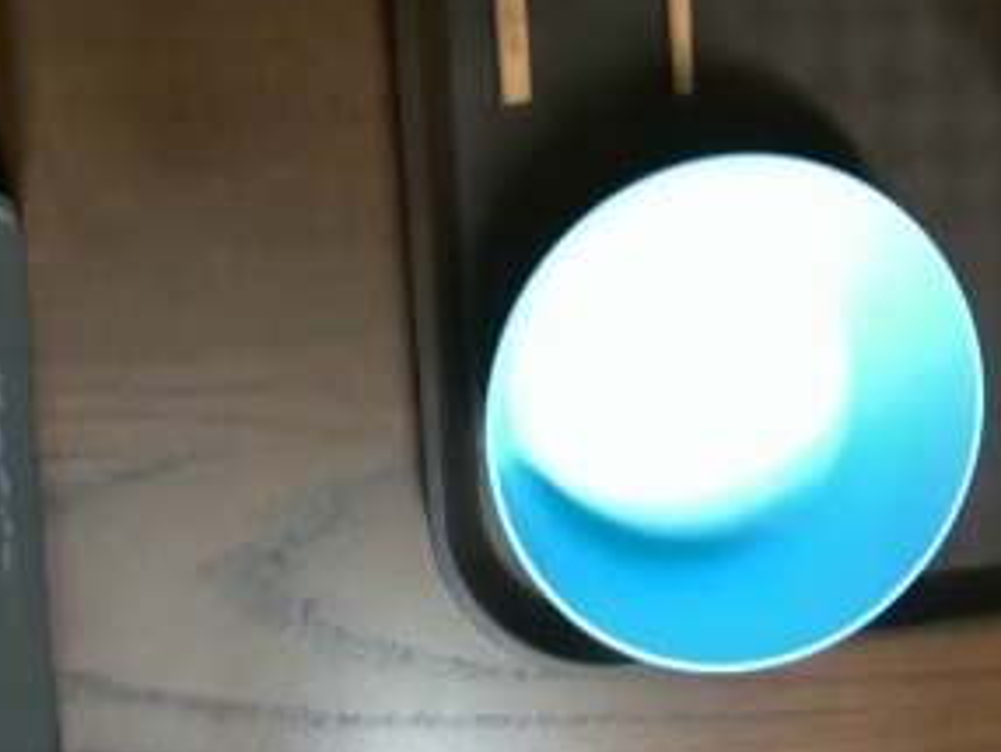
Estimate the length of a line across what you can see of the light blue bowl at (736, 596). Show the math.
Physical span ≈ 11.9 cm
Edge pixels: (735, 155), (735, 669)
Span in the image = 669 - 155 = 514 px
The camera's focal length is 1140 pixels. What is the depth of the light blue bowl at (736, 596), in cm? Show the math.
Distance from the camera = focal length · physical span / span in the image = 1140 · 11.9 / 514 = 26.4 cm
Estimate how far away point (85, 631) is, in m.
0.294
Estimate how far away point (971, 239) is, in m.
0.311
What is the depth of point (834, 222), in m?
0.268
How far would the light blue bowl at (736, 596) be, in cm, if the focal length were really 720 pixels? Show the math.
Distance from the camera = focal length · physical span / span in the image = 720 · 11.9 / 514 = 16.7 cm
